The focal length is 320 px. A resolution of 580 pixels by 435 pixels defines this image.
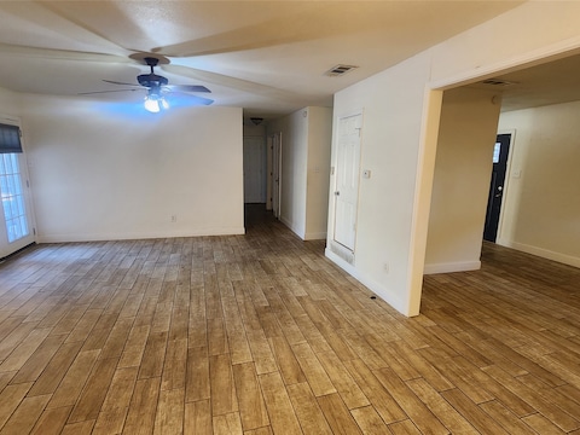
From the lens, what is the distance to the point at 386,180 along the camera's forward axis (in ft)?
11.2

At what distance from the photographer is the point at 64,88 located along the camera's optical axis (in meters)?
4.50

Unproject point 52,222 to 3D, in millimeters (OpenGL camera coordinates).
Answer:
(-3990, -92, -5526)

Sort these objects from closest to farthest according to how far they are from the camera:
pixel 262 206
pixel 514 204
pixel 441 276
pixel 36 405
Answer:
pixel 36 405
pixel 441 276
pixel 514 204
pixel 262 206

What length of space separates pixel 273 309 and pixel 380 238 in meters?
1.41

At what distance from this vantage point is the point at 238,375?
2274mm

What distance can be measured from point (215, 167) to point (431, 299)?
14.1 ft

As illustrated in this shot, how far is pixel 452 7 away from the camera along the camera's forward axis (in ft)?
6.36

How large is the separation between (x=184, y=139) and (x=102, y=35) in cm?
337

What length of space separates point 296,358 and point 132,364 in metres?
1.22

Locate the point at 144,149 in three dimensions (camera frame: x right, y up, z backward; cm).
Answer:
(-254, 120, -570)

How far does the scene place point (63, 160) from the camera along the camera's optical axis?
5.40 metres

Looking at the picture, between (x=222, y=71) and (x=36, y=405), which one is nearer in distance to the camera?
(x=36, y=405)

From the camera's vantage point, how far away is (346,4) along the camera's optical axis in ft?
6.29

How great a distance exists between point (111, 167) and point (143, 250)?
163 cm

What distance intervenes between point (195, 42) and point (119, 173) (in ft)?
12.6

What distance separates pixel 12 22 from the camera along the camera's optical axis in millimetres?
2288

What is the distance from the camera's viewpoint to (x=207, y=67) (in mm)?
3198

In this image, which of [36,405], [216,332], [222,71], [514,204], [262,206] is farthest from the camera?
[262,206]

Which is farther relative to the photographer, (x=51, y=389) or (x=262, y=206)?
(x=262, y=206)

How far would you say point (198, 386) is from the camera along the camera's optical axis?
2.17m

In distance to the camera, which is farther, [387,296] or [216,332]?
[387,296]

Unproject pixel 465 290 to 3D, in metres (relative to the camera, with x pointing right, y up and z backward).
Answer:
(2.08, -0.86, -3.72)
